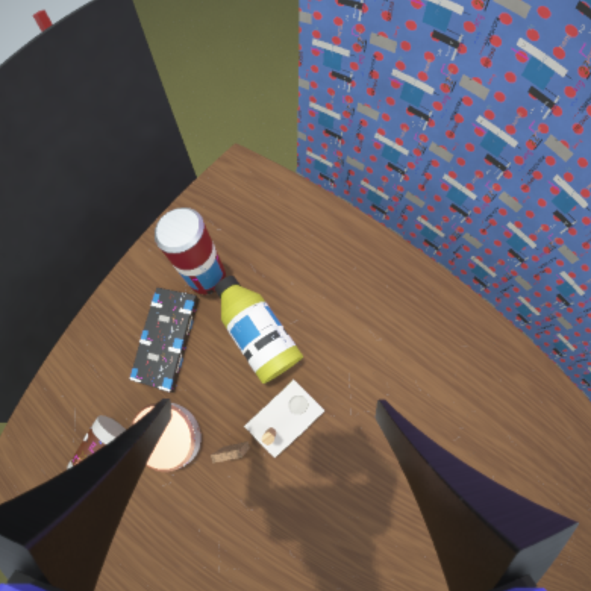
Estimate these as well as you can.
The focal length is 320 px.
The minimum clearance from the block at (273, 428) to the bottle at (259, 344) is 1.6 centimeters.
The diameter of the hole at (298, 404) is 2.3 centimeters.
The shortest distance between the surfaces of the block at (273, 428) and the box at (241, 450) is 1.3 centimeters.
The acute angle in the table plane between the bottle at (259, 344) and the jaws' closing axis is 56 degrees.
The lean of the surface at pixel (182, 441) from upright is 88 degrees.
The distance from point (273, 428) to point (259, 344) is 9.7 centimeters.
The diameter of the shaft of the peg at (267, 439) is 1.2 centimeters.
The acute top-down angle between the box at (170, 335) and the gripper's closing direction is 78 degrees.
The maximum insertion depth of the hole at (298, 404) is 0.9 centimeters.
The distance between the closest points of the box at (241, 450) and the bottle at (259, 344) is 7.3 centimeters.
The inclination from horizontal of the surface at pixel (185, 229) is 0 degrees.
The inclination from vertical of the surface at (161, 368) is 90 degrees.
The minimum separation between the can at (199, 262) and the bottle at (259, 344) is 0.8 centimeters.
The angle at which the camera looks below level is 71 degrees.
